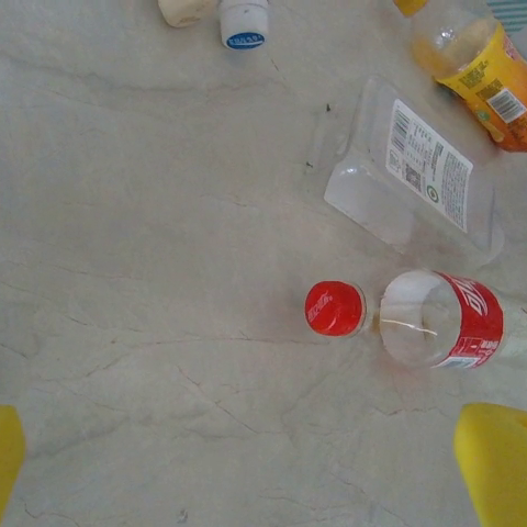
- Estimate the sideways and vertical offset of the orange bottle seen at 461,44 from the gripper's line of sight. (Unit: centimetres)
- You'd go 19.6cm right and 8.2cm up.
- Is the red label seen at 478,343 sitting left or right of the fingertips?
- Looks like right.
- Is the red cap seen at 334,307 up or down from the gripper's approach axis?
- Shift down.
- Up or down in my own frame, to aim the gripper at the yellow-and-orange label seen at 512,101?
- Move the gripper up.
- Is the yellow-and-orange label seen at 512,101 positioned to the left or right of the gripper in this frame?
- Should be right.
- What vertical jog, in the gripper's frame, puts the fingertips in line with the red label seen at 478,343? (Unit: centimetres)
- It's 8.2cm down in the gripper's frame.
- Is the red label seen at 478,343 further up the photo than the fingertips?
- Yes.
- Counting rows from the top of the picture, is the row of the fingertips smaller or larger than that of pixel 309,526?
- The row number is smaller for the fingertips.
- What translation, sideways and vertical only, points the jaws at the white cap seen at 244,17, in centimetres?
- Adjust 0.6cm right and 9.4cm up.
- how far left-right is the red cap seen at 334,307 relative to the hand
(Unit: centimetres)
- 5.2cm right, approximately.
